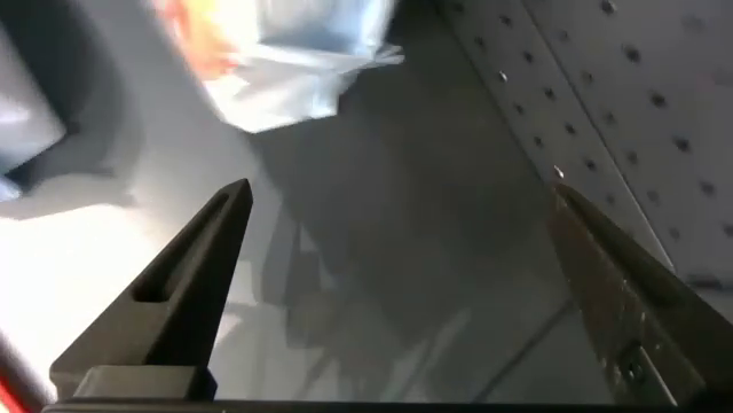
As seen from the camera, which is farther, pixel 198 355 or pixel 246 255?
pixel 246 255

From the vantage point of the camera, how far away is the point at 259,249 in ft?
0.65

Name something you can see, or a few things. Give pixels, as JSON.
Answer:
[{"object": "pack", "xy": [286, 57]}]

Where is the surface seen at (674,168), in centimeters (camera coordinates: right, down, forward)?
(15.4, -1.9, 18.6)

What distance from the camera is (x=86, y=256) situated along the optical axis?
17.1cm

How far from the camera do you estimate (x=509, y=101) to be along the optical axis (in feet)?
0.79

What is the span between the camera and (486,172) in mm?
250

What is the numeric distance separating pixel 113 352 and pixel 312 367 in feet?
0.48

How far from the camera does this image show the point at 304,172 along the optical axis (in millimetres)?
210

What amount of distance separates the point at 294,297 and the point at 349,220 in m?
0.05

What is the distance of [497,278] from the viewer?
246 mm

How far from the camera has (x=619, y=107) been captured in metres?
0.19

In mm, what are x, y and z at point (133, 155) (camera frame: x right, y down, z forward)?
(-111, -24, 181)

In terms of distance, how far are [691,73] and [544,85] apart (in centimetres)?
6.8

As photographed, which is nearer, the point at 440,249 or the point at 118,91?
the point at 118,91

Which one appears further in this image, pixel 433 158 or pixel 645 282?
pixel 433 158

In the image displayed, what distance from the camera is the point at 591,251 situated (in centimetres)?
9.5

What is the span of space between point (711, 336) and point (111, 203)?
0.699ft
